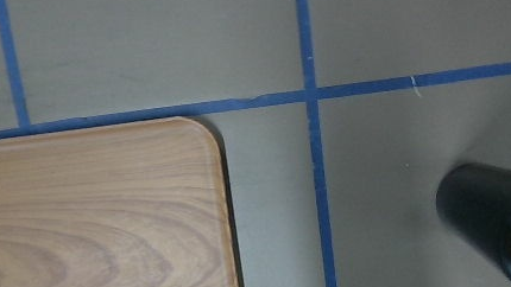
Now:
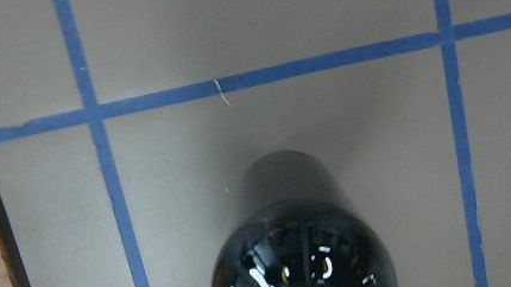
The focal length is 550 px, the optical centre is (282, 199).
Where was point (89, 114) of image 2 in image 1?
[308, 95]
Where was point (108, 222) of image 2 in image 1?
[308, 183]
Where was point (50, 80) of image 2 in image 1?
[281, 64]
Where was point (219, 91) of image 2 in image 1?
[413, 85]
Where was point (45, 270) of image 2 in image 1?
[251, 217]
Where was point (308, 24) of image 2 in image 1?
[491, 38]
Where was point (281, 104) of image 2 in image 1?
[460, 101]
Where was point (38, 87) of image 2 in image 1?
[271, 69]
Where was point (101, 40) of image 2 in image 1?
[326, 37]
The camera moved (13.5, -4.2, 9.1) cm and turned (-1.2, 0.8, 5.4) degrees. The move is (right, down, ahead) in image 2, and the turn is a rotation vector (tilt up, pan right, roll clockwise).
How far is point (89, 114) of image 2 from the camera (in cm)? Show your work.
Same point in image 1: (308, 95)
Lens distortion: small
With the camera's turn undone = (308, 95) rotated by (1.2, -0.8, -5.4) degrees = (290, 81)
Parallax in x = 290 - 89 = 201 px
Pixels from centre = 290 - 282 = 8 px
Depth = (focal length * move right - pixels from centre * move ahead) / parallax = (550 * 13.5 - 8 * 9.1) / 201 = (7425 - 72.8) / 201 = 7352.2 / 201 = 36.6 cm
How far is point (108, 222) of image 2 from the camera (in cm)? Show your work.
Same point in image 1: (308, 183)
Lens distortion: small
With the camera's turn undone = (308, 183) rotated by (1.2, -0.8, -5.4) degrees = (298, 169)
Parallax in x = 298 - 108 = 190 px
Pixels from centre = 298 - 282 = 16 px
Depth = (focal length * move right - pixels from centre * move ahead) / parallax = (550 * 13.5 - 16 * 9.1) / 190 = (7425 - 145.6) / 190 = 7279.4 / 190 = 38.3 cm
